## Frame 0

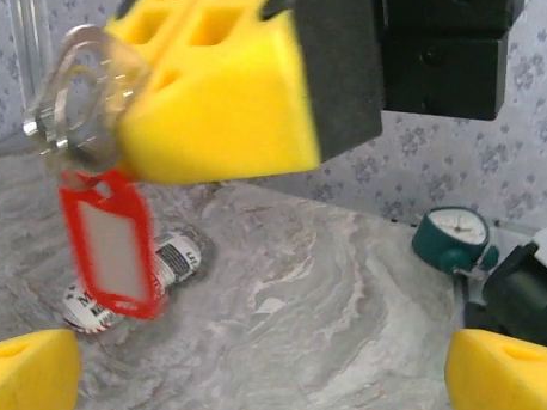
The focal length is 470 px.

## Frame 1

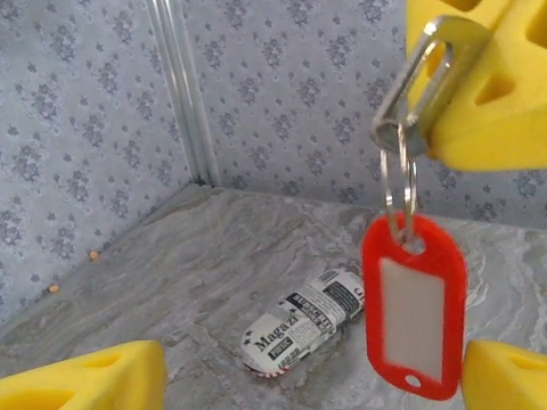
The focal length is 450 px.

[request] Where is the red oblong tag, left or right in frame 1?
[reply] Right
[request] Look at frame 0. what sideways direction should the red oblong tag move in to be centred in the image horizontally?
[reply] Right
